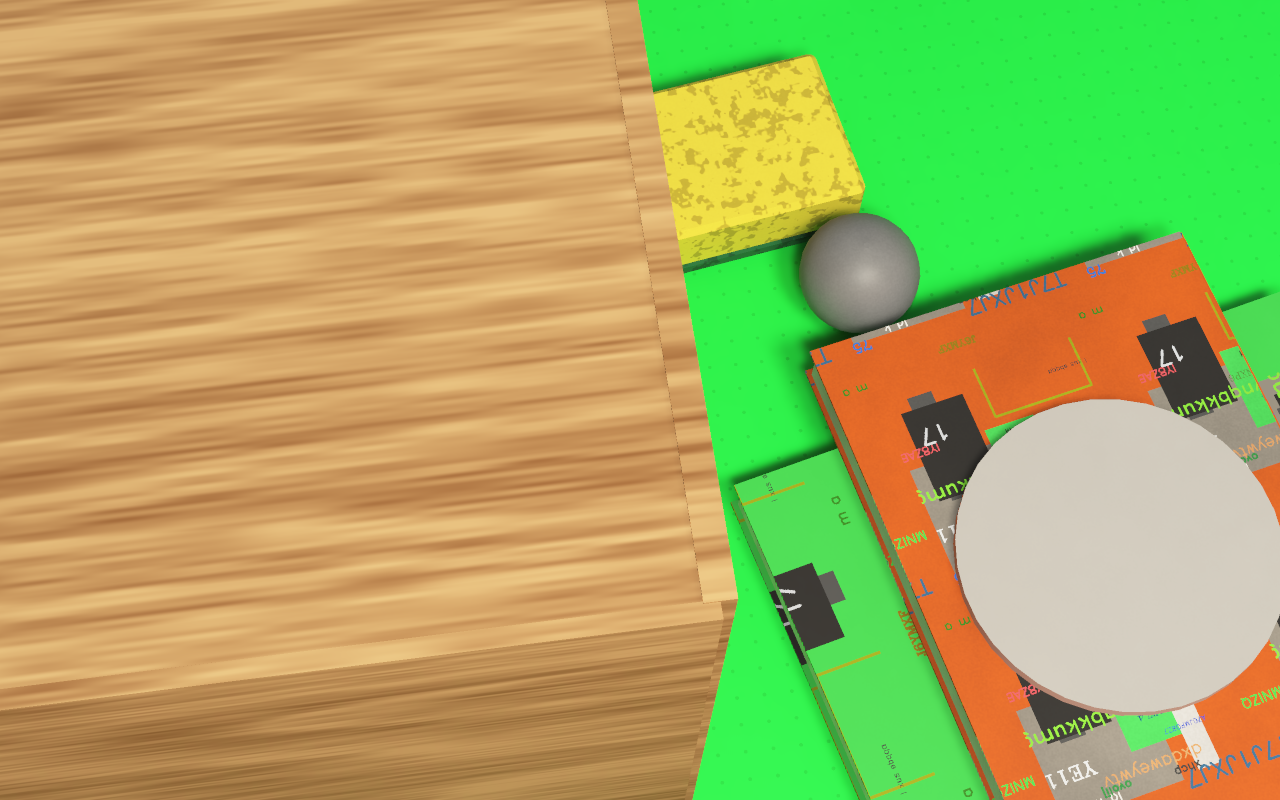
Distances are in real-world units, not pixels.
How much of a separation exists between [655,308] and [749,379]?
0.33 metres

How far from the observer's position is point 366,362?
47.1 centimetres

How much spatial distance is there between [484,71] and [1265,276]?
41.3 centimetres

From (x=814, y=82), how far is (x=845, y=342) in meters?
0.10

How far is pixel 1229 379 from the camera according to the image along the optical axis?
0.78 m

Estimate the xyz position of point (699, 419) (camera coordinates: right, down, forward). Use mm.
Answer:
(11, 4, 468)

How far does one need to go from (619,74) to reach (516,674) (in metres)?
0.12

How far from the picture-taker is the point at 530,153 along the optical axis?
491 mm

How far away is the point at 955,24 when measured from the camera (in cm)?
86.6

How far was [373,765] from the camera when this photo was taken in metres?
0.51

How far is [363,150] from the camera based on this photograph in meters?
0.49

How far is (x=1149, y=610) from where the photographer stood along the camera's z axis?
74.1cm

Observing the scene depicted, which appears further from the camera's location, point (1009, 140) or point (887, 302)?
point (1009, 140)

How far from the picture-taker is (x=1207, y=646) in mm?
737

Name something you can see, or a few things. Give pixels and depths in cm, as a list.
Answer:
- coaster [1119,557]: 74.8 cm
- ball [859,272]: 78.2 cm

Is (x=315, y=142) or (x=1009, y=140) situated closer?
(x=315, y=142)

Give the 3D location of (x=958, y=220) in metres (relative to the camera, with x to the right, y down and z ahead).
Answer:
(0.109, -0.062, 0.834)

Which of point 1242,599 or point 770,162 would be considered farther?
point 770,162
